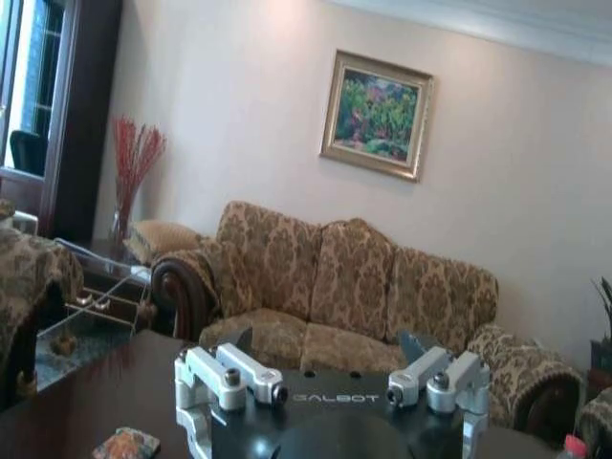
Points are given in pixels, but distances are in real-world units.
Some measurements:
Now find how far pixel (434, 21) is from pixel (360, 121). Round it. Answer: 0.8 meters.
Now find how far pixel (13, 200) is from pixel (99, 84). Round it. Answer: 0.9 meters.
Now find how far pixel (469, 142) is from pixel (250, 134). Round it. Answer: 1.8 meters.
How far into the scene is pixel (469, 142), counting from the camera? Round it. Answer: 2.5 meters.
